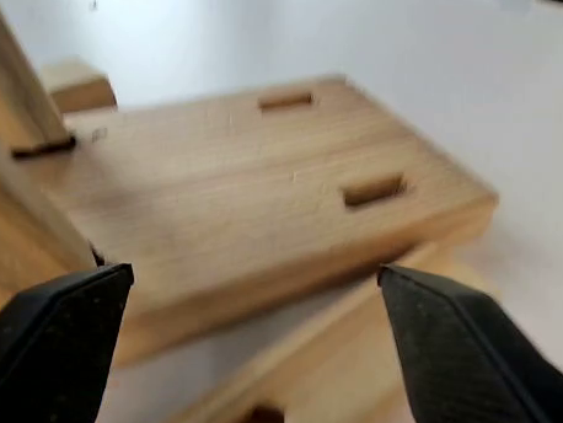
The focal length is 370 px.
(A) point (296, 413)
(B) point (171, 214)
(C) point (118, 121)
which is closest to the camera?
(A) point (296, 413)

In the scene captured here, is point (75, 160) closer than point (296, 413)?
No

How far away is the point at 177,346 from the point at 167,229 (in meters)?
0.042

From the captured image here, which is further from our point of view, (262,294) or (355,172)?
(355,172)

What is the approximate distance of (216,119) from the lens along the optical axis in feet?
0.639

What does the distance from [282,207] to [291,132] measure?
5.7 centimetres

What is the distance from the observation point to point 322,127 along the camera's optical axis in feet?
0.651

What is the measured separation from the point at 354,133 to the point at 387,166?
29 mm

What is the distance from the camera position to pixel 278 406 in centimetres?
10.7

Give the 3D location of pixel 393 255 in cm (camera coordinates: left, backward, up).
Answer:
(-4.7, -15.7, -1.9)

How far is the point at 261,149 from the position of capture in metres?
0.179

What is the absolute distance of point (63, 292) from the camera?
0.069m

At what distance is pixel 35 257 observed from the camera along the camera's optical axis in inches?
3.66

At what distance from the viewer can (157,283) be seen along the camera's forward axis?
0.382 feet

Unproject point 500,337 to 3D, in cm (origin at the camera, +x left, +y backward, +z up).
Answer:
(-3.6, -6.0, -2.1)

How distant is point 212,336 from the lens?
13.3 centimetres

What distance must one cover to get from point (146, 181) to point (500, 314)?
0.135 meters

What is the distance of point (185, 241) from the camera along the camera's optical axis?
132mm

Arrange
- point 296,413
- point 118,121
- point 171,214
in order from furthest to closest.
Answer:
point 118,121
point 171,214
point 296,413

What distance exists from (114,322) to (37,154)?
0.115m

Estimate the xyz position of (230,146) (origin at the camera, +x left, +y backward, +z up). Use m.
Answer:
(0.024, -0.179, 0.030)
